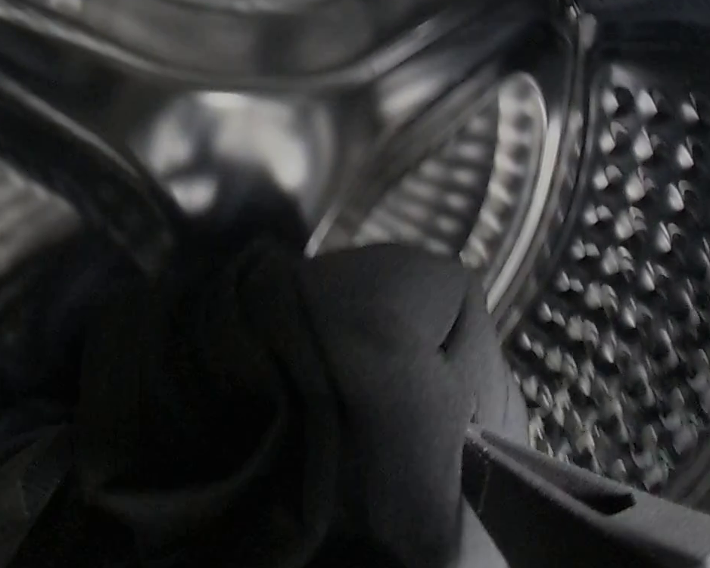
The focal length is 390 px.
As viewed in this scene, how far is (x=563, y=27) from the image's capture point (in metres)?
0.216

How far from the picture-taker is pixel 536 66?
0.736ft

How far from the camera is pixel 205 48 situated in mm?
126

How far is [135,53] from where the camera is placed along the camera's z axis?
11.6cm

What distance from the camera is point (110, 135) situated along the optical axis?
12.7 cm

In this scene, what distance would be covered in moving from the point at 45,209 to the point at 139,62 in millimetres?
80

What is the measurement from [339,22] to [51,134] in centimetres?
13.2

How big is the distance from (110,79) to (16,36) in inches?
1.84

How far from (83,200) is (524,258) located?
300 mm

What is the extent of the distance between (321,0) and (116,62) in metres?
0.089

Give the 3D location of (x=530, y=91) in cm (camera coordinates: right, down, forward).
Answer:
(12.1, -11.9, 23.8)

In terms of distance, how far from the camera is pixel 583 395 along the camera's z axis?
9.80 inches

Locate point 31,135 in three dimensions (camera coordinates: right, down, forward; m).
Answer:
(-0.131, -0.060, 0.118)

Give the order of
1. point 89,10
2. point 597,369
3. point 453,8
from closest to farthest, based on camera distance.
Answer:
point 89,10
point 453,8
point 597,369

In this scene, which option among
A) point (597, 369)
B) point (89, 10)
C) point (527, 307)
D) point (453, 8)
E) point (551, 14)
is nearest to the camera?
point (89, 10)

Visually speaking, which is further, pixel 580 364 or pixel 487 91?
pixel 580 364

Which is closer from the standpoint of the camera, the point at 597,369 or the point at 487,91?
the point at 487,91

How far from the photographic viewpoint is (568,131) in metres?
0.262

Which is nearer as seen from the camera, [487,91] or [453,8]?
[453,8]

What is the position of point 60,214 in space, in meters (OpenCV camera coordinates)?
(-0.128, -0.028, 0.139)

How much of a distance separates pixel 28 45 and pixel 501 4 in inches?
9.46

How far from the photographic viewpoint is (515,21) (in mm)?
199

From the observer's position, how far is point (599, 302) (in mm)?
256
